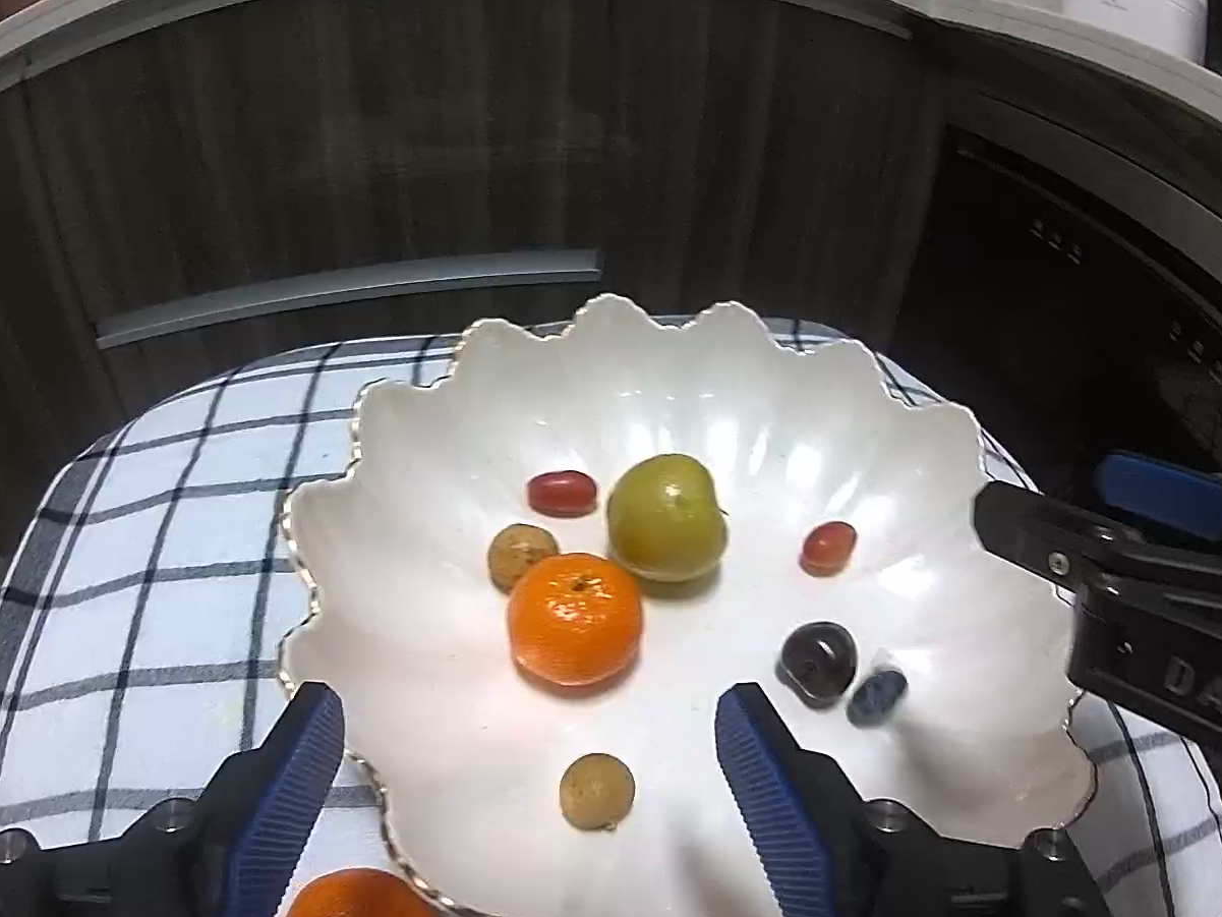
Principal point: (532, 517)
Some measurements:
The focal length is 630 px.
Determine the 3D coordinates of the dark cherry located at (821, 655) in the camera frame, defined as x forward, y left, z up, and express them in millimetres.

(194, -100, -43)

